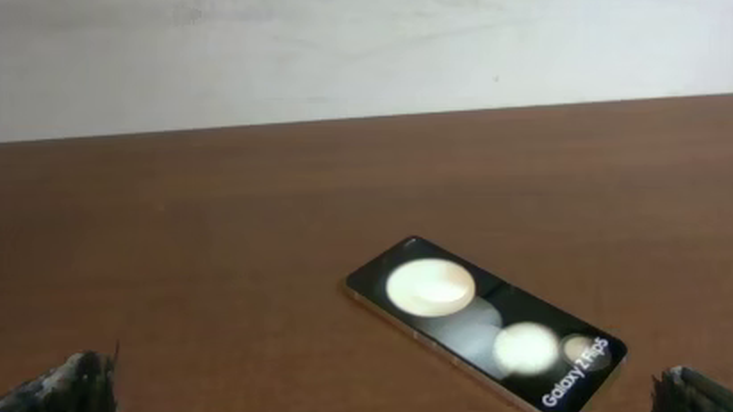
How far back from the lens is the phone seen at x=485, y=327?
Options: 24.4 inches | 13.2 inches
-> 13.2 inches
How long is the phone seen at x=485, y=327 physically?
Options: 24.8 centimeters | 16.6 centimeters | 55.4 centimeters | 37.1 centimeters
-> 16.6 centimeters
